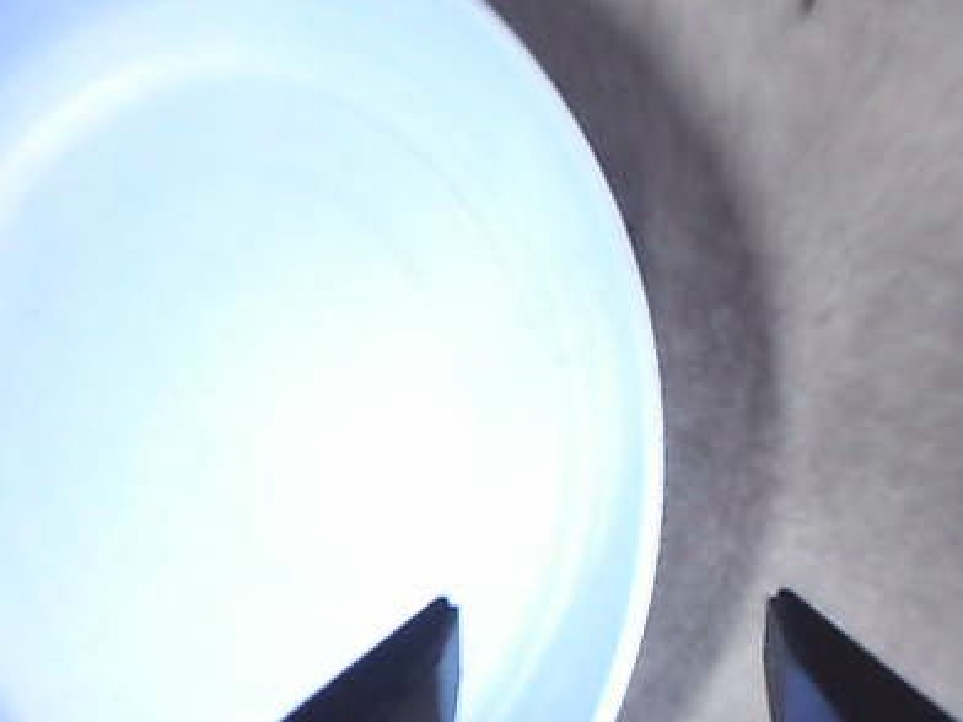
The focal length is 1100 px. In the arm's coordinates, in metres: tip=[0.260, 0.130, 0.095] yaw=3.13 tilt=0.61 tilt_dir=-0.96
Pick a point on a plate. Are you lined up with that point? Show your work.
Plate: at (232, 342)
Spot straight below the gripper: (755, 588)
Gap right in the image ≈ -0.105 m
Gap up in the image ≈ 0.044 m
Image right, in the arm's axes = (cos(yaw), sin(yaw)) = (cos(3.13), sin(3.13)) = (-1.000, 0.012)
Image up, in the arm's axes = (-sin(yaw), cos(yaw)) = (-0.012, -1.000)
Move = gap right * image right + gap up * image up = -0.105 * (-1.000, 0.012) + 0.044 * (-0.012, -1.000) = (0.104, -0.045) m
Goal = tip + move = (0.260, 0.130) + (0.104, -0.045) = (0.364, 0.085) m
Length of the move = sqrt(0.104^2 + (-0.045)^2) = 0.113 m
Lined up (within 0.02 m)? 0.113 >= 0.02, so no
